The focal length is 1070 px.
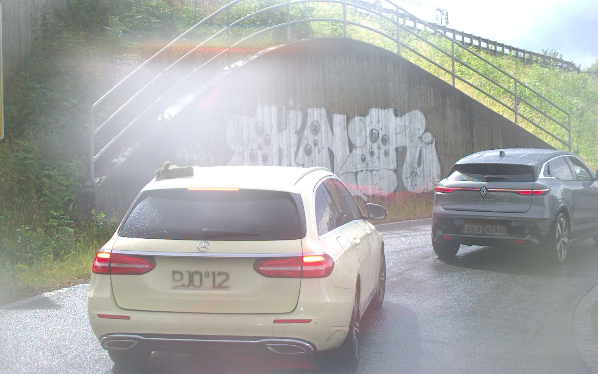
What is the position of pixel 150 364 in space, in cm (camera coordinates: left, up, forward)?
(93, -115, 682)

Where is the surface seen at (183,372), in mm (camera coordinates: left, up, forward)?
(768, -1276, 7255)

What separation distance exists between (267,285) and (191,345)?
0.61 metres

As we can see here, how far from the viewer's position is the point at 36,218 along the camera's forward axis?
55.1 ft

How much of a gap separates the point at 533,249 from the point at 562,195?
813 mm

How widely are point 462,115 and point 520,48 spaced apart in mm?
36829

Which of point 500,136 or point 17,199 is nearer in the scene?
point 17,199

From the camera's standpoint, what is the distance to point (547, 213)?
13.7 meters

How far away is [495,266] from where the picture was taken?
46.1 ft

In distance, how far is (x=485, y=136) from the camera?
25648 millimetres

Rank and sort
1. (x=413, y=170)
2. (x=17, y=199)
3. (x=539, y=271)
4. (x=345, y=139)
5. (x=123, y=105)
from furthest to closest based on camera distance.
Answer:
1. (x=413, y=170)
2. (x=345, y=139)
3. (x=123, y=105)
4. (x=17, y=199)
5. (x=539, y=271)

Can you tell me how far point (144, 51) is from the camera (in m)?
21.3

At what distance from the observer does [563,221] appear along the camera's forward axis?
13.9 metres

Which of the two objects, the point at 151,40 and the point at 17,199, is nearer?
the point at 17,199

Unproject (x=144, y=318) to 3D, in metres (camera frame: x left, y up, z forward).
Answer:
(0.99, -0.87, 6.89)

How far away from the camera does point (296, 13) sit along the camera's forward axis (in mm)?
22316

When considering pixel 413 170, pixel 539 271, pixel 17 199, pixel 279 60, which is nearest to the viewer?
pixel 539 271

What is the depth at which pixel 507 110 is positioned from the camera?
31.1 meters

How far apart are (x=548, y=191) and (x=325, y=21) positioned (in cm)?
961

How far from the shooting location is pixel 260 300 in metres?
6.78

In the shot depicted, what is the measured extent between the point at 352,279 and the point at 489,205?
7.12m

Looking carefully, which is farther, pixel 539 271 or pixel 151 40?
pixel 151 40

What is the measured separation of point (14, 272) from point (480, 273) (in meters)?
6.03
